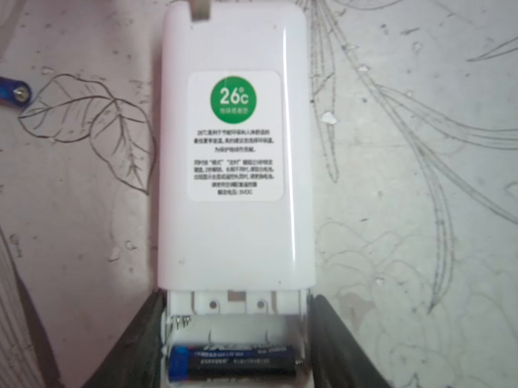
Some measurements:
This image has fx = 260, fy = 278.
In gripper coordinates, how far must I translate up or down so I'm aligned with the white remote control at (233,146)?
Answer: It's 54 millimeters up.
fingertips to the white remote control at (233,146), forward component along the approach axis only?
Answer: Around 19 millimeters forward.
